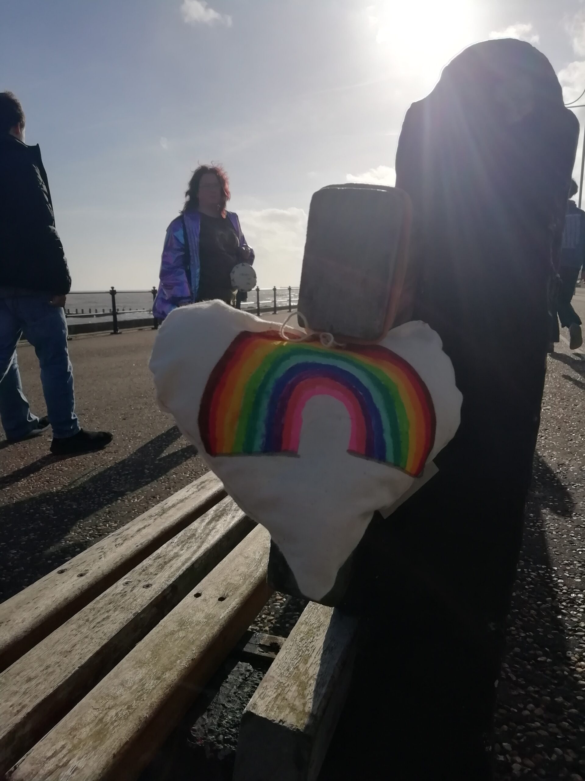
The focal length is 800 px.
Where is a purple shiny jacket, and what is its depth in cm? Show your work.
Location: (183, 265)
Endpoints: (155, 316), (226, 212)
Size in the image = √((226 − 155)² + (316 − 212)²) = 126 px
Physical size ≈ 66.0 cm
Distance from the camera = focal length × physical size / size in the image = 800 × 66.0 / 126 = 419.0 cm
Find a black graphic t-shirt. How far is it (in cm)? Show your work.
Location: (216, 258)
Endpoints: (215, 297), (218, 217)
Size in the image = √((218 − 215)² + (297 − 217)²) = 80 px
Physical size ≈ 43.0 cm
Distance from the camera = focal length × physical size / size in the image = 800 × 43.0 / 80 = 430.0 cm
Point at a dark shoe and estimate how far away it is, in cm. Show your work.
Location: (80, 443)
Endpoints: (51, 449), (111, 437)
Size in the image = √((111 − 51)² + (449 − 437)²) = 61 px
Physical size ≈ 30.8 cm
Distance from the camera = focal length × physical size / size in the image = 800 × 30.8 / 61 = 403.9 cm
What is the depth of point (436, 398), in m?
1.929
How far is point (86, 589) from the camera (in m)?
2.335
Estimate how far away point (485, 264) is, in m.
2.049
